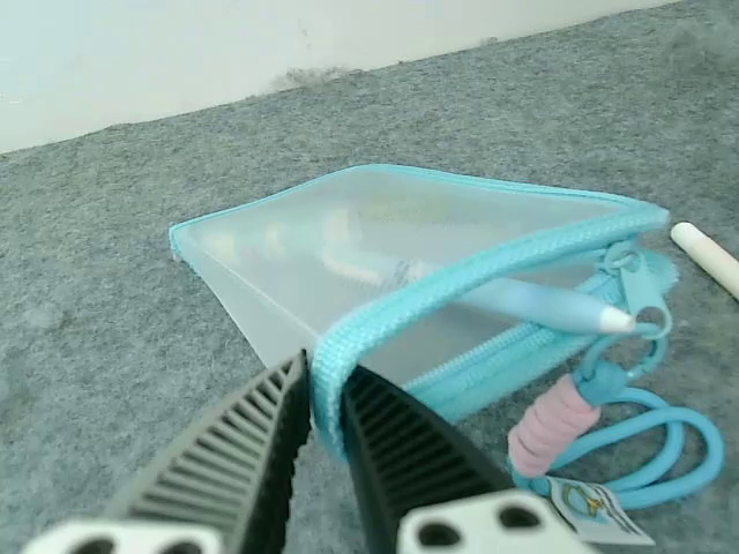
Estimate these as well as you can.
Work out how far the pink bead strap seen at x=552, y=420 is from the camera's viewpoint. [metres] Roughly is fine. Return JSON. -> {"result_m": 0.15}
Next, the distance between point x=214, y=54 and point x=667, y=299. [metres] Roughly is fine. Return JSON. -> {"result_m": 0.35}
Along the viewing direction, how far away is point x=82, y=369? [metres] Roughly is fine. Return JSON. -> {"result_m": 0.26}
